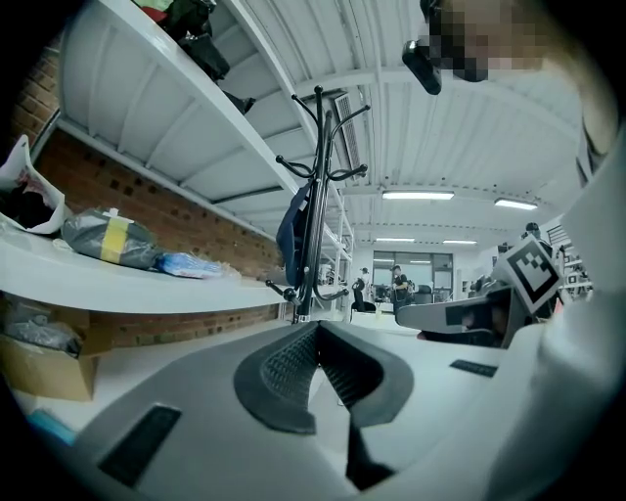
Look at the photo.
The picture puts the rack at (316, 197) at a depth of 0.39 m.
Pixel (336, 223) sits 1.99 m from the camera.
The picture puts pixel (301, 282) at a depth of 0.34 m.
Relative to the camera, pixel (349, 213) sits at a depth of 3.83 m.
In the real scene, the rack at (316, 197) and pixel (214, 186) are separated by 0.57 m, point to point.
